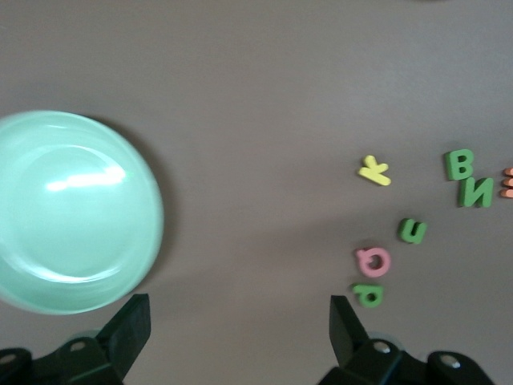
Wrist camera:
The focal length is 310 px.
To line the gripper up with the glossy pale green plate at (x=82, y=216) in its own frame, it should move 17.3 centimeters left and 2.7 centimeters up.
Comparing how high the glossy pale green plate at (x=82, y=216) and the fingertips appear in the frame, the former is higher.
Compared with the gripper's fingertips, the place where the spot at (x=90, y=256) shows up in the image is higher.
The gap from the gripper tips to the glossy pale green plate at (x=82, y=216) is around 23.7 centimeters.
